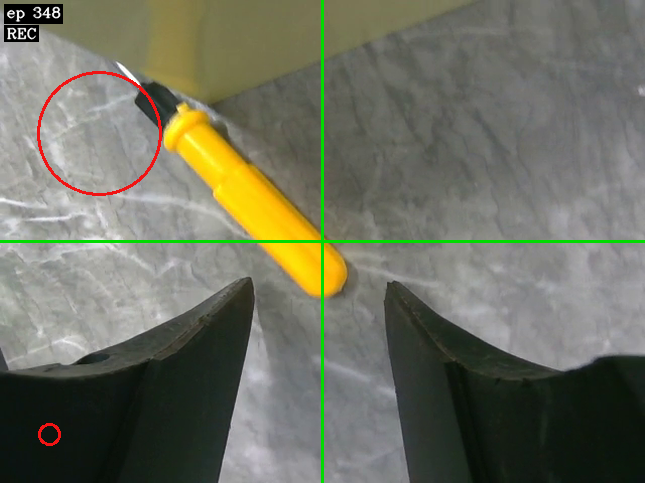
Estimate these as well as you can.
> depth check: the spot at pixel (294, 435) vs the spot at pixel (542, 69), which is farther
spot at pixel (294, 435)
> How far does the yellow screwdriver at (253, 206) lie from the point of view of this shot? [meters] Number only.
0.139
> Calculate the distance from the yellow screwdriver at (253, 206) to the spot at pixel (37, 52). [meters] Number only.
0.109
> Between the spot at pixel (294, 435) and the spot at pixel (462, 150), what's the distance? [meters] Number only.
0.134
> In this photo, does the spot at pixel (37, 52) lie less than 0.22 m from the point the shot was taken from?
yes
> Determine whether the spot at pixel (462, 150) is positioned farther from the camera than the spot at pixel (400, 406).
yes
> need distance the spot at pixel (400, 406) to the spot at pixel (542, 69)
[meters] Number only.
0.123
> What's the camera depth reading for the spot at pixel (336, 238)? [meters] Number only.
0.153
